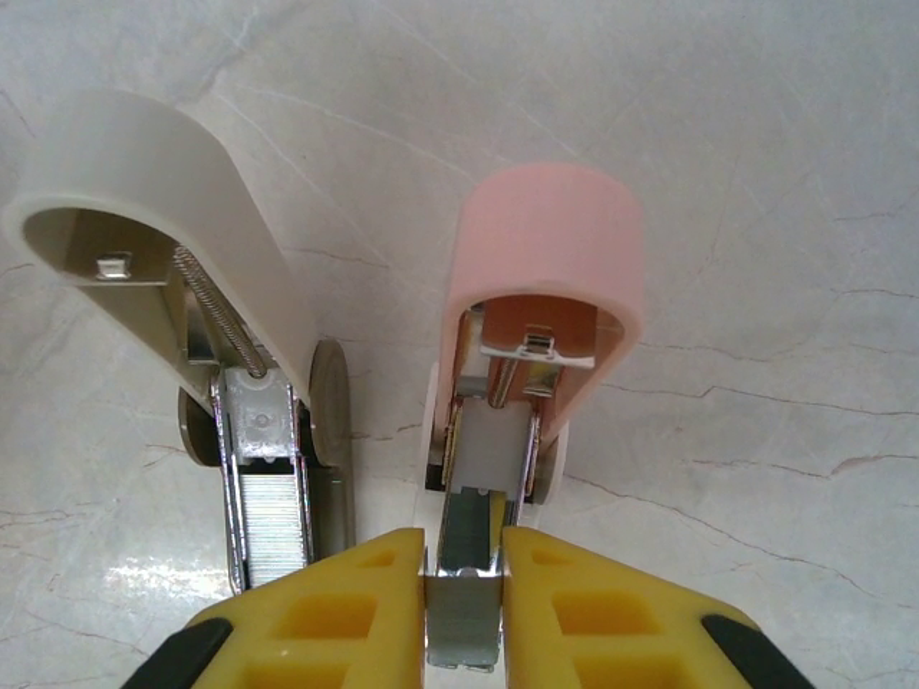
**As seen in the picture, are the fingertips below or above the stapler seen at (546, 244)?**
below

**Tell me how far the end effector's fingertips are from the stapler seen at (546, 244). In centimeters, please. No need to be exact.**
6 cm

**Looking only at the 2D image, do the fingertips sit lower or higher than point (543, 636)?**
higher

